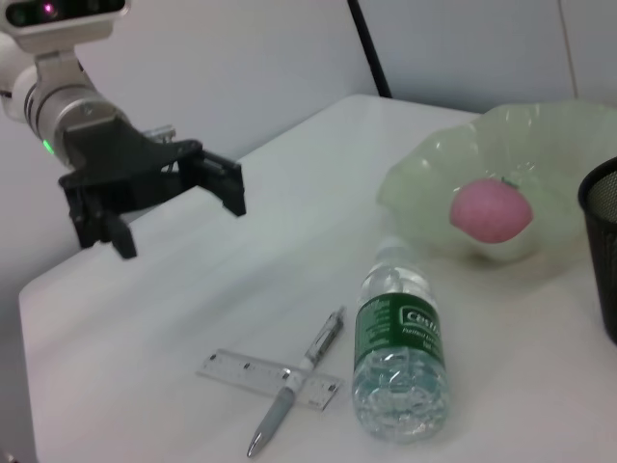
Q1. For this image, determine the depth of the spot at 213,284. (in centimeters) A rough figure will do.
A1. Around 62 centimeters.

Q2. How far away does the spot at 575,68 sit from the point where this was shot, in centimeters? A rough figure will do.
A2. Around 58 centimeters.

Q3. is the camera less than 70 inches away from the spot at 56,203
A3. Yes.

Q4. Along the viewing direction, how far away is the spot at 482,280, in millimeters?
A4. Around 468 millimeters.

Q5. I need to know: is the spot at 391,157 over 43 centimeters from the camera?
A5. Yes.

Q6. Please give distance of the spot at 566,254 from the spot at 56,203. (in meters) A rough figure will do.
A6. Around 0.67 meters.

